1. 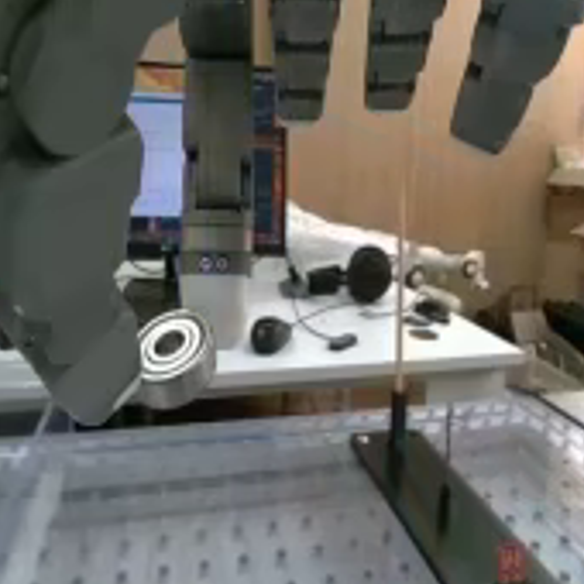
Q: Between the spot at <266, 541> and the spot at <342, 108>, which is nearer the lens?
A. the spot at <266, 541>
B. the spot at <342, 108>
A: A
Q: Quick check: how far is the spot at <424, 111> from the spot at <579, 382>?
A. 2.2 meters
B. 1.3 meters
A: B
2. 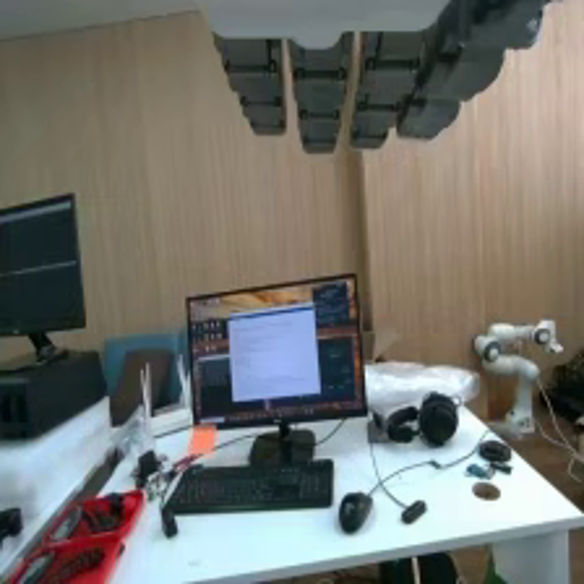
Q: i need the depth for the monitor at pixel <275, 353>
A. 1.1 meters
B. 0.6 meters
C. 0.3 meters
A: A
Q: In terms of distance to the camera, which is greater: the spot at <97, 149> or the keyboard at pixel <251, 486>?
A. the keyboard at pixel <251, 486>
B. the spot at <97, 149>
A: B
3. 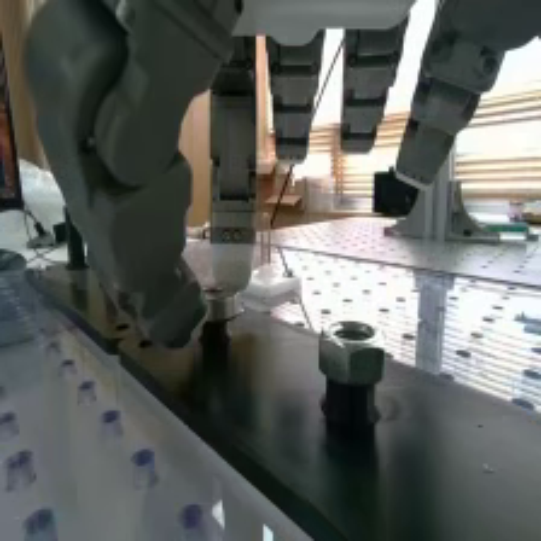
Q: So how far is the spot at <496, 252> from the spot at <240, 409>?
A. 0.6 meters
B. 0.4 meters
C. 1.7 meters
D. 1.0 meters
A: B
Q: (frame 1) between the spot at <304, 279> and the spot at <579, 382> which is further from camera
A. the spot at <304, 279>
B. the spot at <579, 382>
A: B
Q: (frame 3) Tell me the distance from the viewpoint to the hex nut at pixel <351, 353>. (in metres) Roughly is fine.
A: 0.1 meters.
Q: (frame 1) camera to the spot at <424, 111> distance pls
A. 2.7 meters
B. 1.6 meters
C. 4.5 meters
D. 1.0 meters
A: A
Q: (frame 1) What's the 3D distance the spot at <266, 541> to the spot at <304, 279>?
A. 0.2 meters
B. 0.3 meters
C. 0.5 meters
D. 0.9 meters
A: D
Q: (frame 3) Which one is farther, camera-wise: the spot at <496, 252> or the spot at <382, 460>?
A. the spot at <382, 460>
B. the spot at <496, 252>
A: B
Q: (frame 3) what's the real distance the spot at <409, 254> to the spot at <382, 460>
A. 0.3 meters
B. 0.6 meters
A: A
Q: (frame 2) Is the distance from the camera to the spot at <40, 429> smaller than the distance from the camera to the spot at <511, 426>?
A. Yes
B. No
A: A
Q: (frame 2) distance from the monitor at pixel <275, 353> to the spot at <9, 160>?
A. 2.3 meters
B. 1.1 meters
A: A
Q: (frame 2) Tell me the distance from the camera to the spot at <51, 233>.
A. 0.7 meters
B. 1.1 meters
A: B
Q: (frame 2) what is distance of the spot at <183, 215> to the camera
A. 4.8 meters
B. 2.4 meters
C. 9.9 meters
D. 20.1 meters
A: B
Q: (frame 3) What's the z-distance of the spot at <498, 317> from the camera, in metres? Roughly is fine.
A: 0.2 meters.
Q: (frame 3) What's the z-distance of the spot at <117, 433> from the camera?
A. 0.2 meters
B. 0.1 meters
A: B
